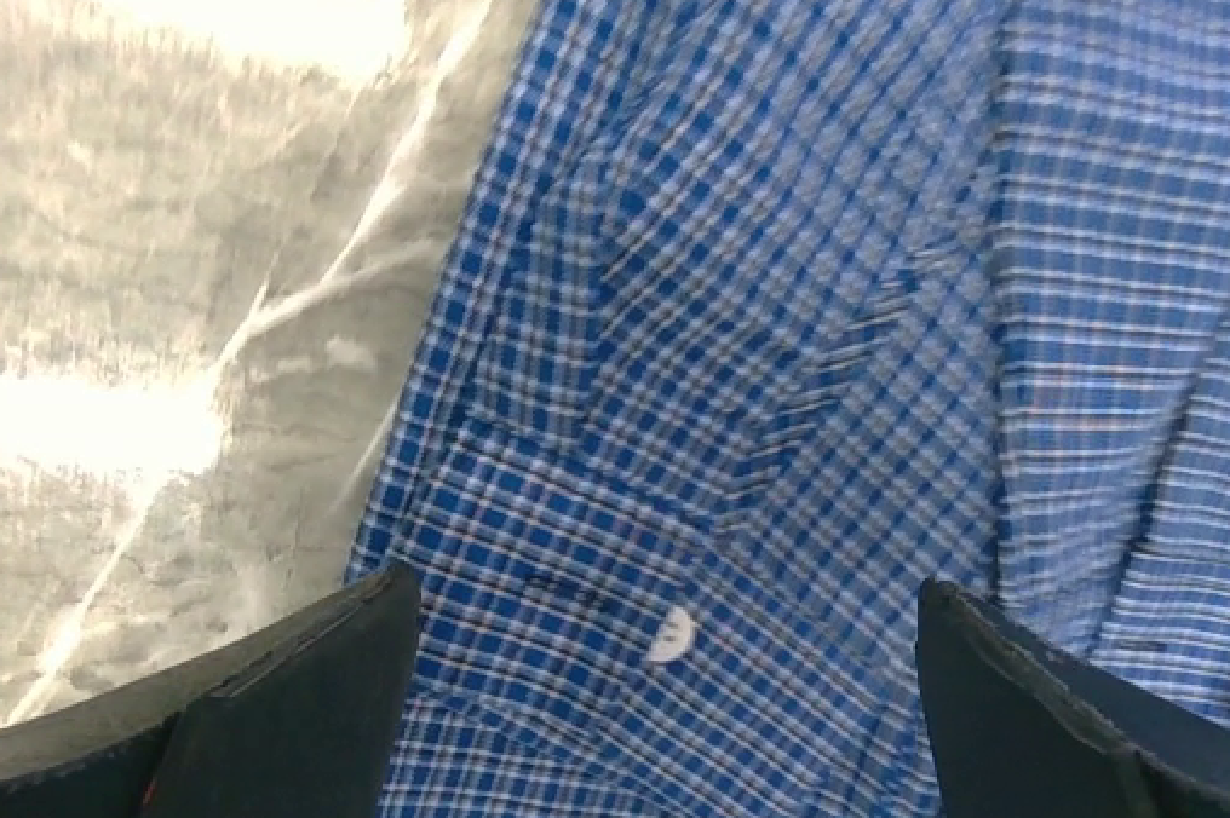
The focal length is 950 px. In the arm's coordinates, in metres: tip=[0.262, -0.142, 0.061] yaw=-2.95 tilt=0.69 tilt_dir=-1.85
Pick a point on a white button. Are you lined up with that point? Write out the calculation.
White button: pixel (674, 640)
Going straight down, the gripper lands at: (603, 524)
Error right in the picture: about 0.015 m
Error up in the picture: about -0.028 m
Picture right, in the arm's axes = (cos(yaw), sin(yaw)) = (cos(-2.95), sin(-2.95)) = (-0.982, -0.190)
Picture up, in the arm's axes = (-sin(yaw), cos(yaw)) = (0.190, -0.982)
Move = error right * picture right + error up * picture up = 0.015 * (-0.982, -0.190) + (-0.028) * (0.190, -0.982) = (-0.020, 0.025) m
Target = tip + move = (0.262, -0.142) + (-0.020, 0.025) = (0.242, -0.117) m
Length of the move = sqrt((-0.020)^2 + 0.025^2) = 0.032 m
Lined up (within 0.02 m)? 0.032 >= 0.02, so no
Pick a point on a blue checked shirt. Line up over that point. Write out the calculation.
Blue checked shirt: pixel (1003, 245)
Going straight down, the gripper lands at: (603, 524)
Error right in the picture: about 0.089 m
Error up in the picture: about 0.052 m
Picture right, in the arm's axes = (cos(yaw), sin(yaw)) = (cos(-2.95), sin(-2.95)) = (-0.982, -0.190)
Picture up, in the arm's axes = (-sin(yaw), cos(yaw)) = (0.190, -0.982)
Move = error right * picture right + error up * picture up = 0.089 * (-0.982, -0.190) + 0.052 * (0.190, -0.982) = (-0.078, -0.068) m
Target = tip + move = (0.262, -0.142) + (-0.078, -0.068) = (0.184, -0.210) m
Length of the move = sqrt((-0.078)^2 + (-0.068)^2) = 0.103 m
Lined up before the move (within 0.02 m)? 0.103 >= 0.02, so no
